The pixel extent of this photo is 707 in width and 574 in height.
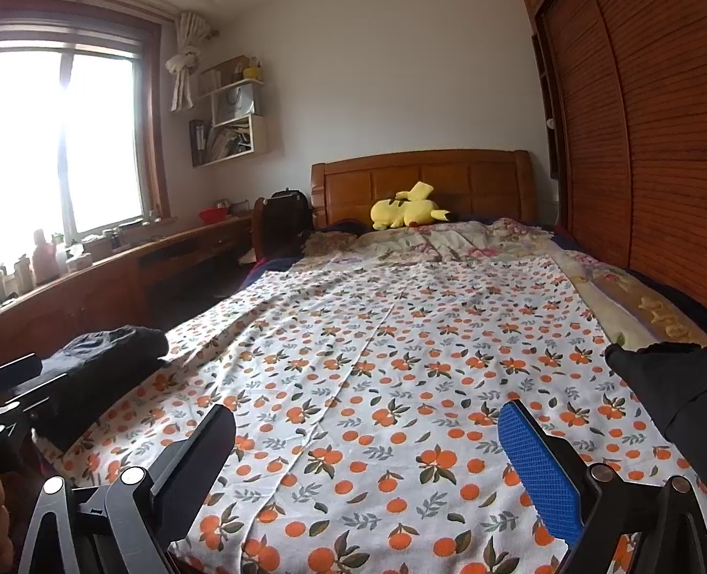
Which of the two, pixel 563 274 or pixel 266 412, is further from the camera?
pixel 563 274

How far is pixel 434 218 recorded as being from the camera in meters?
1.804

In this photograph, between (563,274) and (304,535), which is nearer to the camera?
(304,535)

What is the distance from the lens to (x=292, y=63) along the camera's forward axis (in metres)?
2.010

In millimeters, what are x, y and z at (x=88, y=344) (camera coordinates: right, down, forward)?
(-611, 115, 562)

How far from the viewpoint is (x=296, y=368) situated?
61.7cm

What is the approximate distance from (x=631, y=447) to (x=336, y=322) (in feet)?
2.271

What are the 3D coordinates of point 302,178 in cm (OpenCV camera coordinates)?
(-37.1, -79.2, 227.5)

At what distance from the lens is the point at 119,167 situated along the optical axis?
1637 mm

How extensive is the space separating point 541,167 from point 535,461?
7.577 ft

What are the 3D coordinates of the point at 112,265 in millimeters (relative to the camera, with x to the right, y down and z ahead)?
(-1052, -116, 1146)

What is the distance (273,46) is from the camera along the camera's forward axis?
78.17 inches

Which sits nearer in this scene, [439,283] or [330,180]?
[439,283]

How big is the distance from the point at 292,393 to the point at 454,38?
2.376 meters

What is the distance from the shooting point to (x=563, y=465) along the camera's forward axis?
0.064m

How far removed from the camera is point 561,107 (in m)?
1.316

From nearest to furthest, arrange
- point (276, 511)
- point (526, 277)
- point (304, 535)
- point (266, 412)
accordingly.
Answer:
point (304, 535) < point (276, 511) < point (266, 412) < point (526, 277)

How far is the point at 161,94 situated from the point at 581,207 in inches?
105.70

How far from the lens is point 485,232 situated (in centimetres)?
161.8

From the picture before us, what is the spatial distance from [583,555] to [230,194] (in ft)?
8.977

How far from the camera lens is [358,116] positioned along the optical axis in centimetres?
205.5

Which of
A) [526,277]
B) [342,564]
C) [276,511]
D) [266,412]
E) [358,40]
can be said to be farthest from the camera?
[358,40]

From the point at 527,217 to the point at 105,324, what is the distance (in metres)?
2.348
